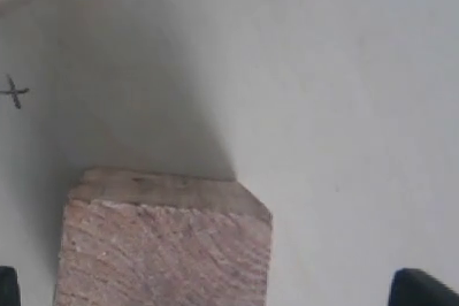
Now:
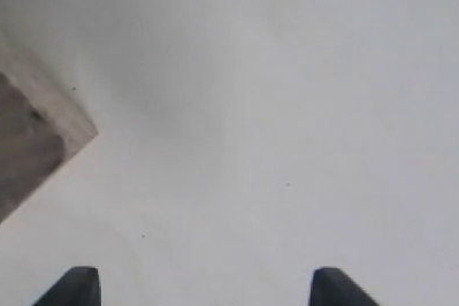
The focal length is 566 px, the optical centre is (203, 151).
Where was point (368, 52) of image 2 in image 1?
[432, 96]
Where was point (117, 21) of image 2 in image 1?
[235, 13]
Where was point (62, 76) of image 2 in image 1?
[176, 47]
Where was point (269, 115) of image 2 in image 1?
[337, 126]
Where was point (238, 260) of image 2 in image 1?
[277, 241]
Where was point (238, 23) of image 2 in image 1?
[333, 43]
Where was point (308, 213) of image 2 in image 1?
[346, 217]
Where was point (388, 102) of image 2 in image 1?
[436, 142]
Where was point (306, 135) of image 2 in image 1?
[362, 151]
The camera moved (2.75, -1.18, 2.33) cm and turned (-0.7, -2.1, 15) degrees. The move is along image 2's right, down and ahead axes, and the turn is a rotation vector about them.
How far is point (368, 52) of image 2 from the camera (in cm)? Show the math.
Match in image 1: (432, 96)
Lens distortion: small
Corrected for the turn = (432, 96) rotated by (0.7, 2.1, -15) degrees = (433, 27)
Parallax in x = 433 - 368 = 65 px
Pixels from centre = 433 - 203 = 230 px
Depth = (focal length * move right - pixels from centre * move ahead) / parallax = (566 * 2.75 - 230 * 2.33) / 65 = (1556.5 - 535.9) / 65 = 1020.6 / 65 = 15.7 cm
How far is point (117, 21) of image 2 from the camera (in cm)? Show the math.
Match in image 1: (235, 13)
Lens distortion: small
Corrected for the turn = (235, 13) rotated by (0.7, 2.1, -15) degrees = (218, -1)
Parallax in x = 218 - 117 = 101 px
Pixels from centre = 218 - 203 = 15 px
Depth = (focal length * move right - pixels from centre * move ahead) / parallax = (566 * 2.75 - 15 * 2.33) / 101 = (1556.5 - 34.95) / 101 = 1521.55 / 101 = 15.1 cm
